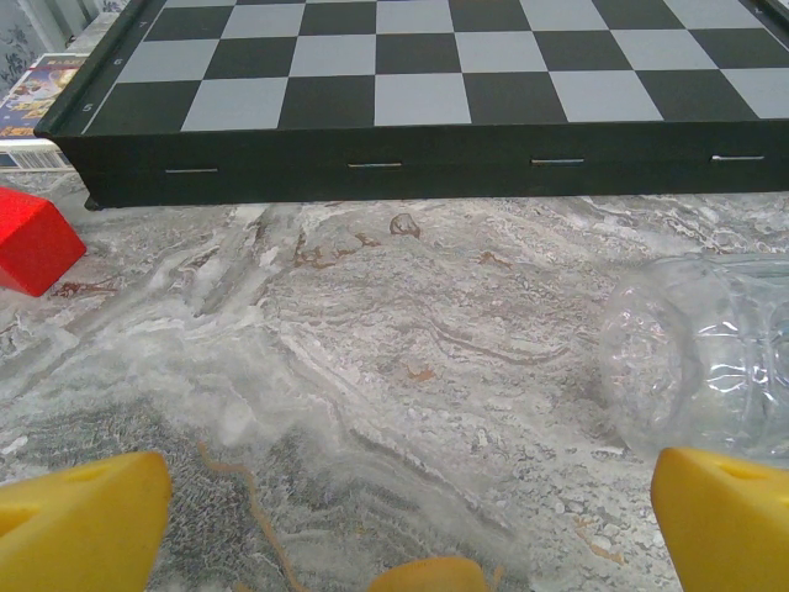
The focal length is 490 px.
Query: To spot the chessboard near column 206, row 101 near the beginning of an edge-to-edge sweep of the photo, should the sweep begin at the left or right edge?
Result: Left
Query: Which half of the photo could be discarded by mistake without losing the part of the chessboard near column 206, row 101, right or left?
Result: Right
